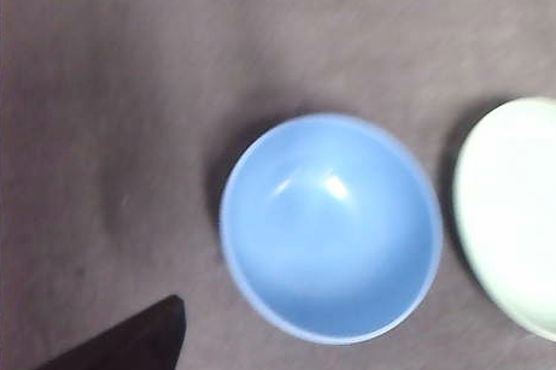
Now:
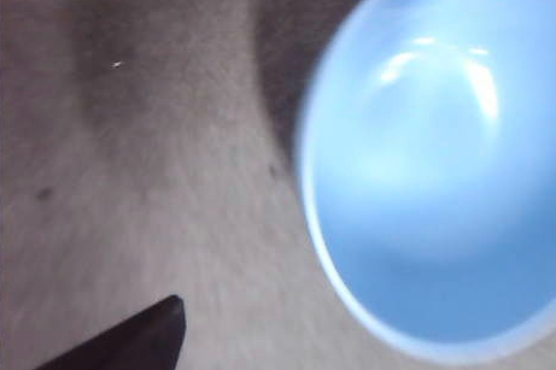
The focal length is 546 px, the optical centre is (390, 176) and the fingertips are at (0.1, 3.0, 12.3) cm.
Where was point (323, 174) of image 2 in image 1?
[245, 252]
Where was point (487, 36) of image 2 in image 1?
[339, 167]
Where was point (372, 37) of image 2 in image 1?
[266, 169]
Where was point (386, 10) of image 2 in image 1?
[270, 151]
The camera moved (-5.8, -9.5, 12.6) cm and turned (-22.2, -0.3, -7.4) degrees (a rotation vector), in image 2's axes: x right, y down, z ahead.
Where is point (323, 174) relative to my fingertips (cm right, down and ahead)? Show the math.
Same point in image 1: (245, 252)
Lens distortion: small
Without the rotation = (245, 252) rotated by (22.2, 0.3, 7.4) degrees = (249, 18)
Shift in y = 18 - 174 = -156 px
Pixels from centre = 18 - 176 = -158 px
Depth = (focal length · move down - pixels from centre · move ahead) / shift = (546 · (-9.5) - (-158) · 12.6) / (-156) = (-5187 - (-1990.8)) / (-156) = -3196.2 / (-156) = 20.5 cm
Right of the camera = (x - centre x) · depth / focal length = (323 - 390) · 20.5 / 546 = -2.5 cm
Down from the camera = (y - centre y) · depth / focal length = (174 - 176) · 20.5 / 546 = -0.1 cm
From the fingertips = (right, down, depth) - fingertips = (-2.5, -0.1, 20.5) - (0.1, 3.0, 12.3) = (-2.6, -3.1, 8.2) cm
Between the fingers? no
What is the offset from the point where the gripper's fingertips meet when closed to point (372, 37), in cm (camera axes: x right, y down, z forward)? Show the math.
Same point in image 1: (266, 169)
Lens distortion: small
Without the rotation = (266, 169) rotated by (22.2, 0.3, 7.4) degrees = (275, -72)
Shift in y = -72 - 37 = -109 px
Pixels from centre = -72 - 176 = -248 px
Depth = (focal length · move down - pixels from centre · move ahead) / shift = (546 · (-9.5) - (-248) · 12.6) / (-109) = (-5187 - (-3124.8)) / (-109) = -2062.2 / (-109) = 18.9 cm
Right of the camera = (x - centre x) · depth / focal length = (372 - 390) · 18.9 / 546 = -0.6 cm
Down from the camera = (y - centre y) · depth / focal length = (37 - 176) · 18.9 / 546 = -4.8 cm
From the fingertips = (right, down, depth) - fingertips = (-0.6, -4.8, 18.9) - (0.1, 3.0, 12.3) = (-0.7, -7.8, 6.6) cm
Between the fingers? no
